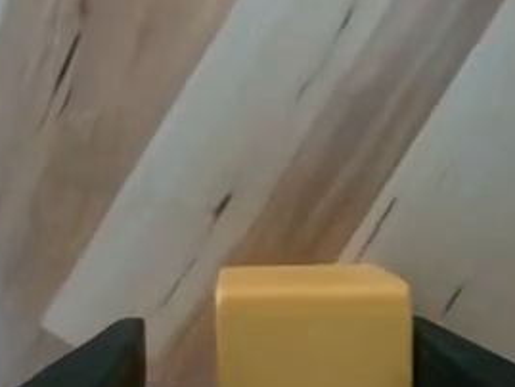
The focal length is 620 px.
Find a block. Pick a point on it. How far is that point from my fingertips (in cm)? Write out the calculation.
Where the fingertips would meet: pixel (277, 350), depth ≈ 11.0 cm
Block: pixel (313, 320), depth ≈ 9.8 cm
Forward = object depth - fingertip depth = 9.8 - 11.0 = -1.2 cm
Right of the fingertips ≈ 0.5 cm
Down from the fingertips ≈ -0.7 cm
Distance = sqrt(forward^2 + right^2 + down^2) = sqrt((-1.2)^2 + 0.5^2 + (-0.7)^2) = 1.5 cm
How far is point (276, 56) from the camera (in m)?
0.123
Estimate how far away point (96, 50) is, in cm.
12.5
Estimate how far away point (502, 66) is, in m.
0.121
